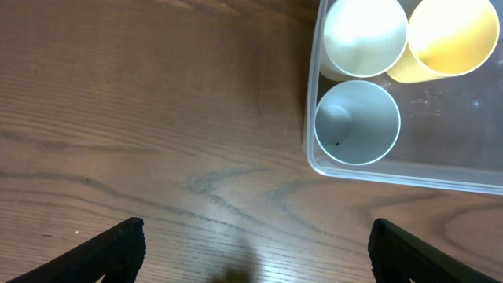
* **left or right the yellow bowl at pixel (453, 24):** right
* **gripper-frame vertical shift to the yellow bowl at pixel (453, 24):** up by 7cm
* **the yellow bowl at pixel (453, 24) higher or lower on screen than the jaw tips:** higher
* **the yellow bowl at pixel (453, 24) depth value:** 24cm
